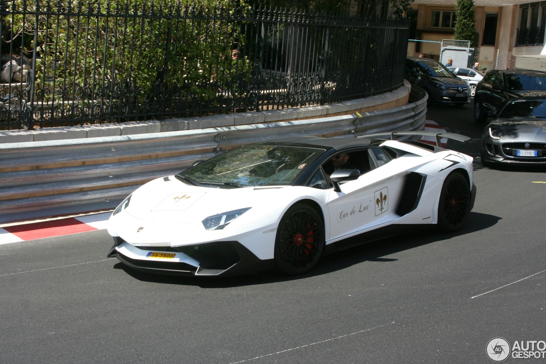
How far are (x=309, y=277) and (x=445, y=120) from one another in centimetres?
1476

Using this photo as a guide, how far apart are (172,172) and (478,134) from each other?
10634 mm

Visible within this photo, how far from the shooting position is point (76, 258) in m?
6.11

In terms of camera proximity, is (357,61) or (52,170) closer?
(52,170)

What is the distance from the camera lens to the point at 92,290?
203 inches

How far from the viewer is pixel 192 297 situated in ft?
16.3

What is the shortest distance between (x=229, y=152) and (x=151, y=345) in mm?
3035

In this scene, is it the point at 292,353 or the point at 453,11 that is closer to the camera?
the point at 292,353

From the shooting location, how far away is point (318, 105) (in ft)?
39.1

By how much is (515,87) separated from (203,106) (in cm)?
1050

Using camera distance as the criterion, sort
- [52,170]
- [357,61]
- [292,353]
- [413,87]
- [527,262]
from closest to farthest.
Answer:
[292,353] → [527,262] → [52,170] → [357,61] → [413,87]

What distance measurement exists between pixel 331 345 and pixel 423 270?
77.1 inches

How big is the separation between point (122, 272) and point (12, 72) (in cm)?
797

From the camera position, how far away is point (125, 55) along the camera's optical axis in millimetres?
9008

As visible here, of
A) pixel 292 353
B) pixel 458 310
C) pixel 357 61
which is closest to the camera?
pixel 292 353

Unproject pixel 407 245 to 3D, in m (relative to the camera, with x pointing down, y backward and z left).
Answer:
(0.69, -6.73, -1.48)

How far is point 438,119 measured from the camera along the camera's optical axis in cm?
1930

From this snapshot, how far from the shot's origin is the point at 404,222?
655cm

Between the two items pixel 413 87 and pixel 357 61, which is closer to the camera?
pixel 357 61

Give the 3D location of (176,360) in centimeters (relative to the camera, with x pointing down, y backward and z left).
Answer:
(113, -387, 61)

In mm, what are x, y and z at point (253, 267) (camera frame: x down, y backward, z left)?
(719, -5145, 167)

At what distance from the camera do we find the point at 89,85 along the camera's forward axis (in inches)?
350

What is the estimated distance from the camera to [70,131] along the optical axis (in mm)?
8190
